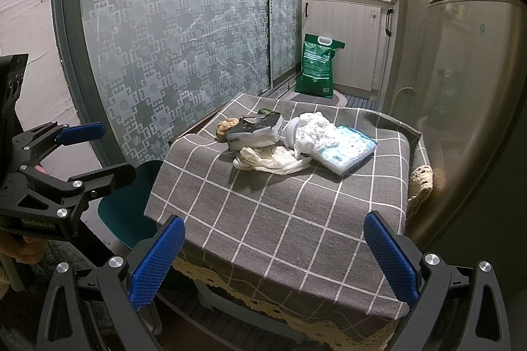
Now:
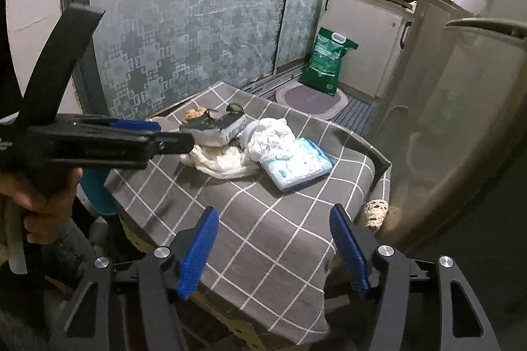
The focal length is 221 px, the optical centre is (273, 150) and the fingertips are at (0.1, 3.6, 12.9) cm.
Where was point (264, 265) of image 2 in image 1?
[349, 247]
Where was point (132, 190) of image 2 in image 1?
[181, 211]
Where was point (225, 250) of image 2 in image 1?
[304, 244]
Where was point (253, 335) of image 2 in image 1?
[337, 333]
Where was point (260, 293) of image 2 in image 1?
[351, 277]
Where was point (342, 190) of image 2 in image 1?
[391, 163]
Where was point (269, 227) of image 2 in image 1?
[344, 209]
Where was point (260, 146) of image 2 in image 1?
[311, 137]
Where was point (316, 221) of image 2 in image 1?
[381, 194]
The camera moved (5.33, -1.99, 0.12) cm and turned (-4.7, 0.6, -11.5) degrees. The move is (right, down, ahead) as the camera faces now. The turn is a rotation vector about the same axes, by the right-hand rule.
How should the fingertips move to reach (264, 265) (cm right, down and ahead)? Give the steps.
In image 1: (349, 247)
Lens distortion: too large to triangulate
Estimated depth ≈ 16.9 cm
Right of the camera ≈ -0.7 cm
Down from the camera ≈ 9.7 cm
Offset = (right, down, depth) - fingertips = (-0.7, 9.7, 16.9) - (0.1, 3.6, 12.9) = (-0.8, 6.1, 4.0) cm
Between the fingers? no
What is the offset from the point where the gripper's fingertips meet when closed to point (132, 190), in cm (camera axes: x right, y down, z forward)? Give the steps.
In image 1: (181, 211)
Lens distortion: too large to triangulate
Estimated depth ≈ 21.1 cm
Right of the camera ≈ -16.0 cm
Down from the camera ≈ 4.5 cm
Offset = (right, down, depth) - fingertips = (-16.0, 4.5, 21.1) - (0.1, 3.6, 12.9) = (-16.1, 0.9, 8.2) cm
Between the fingers? no
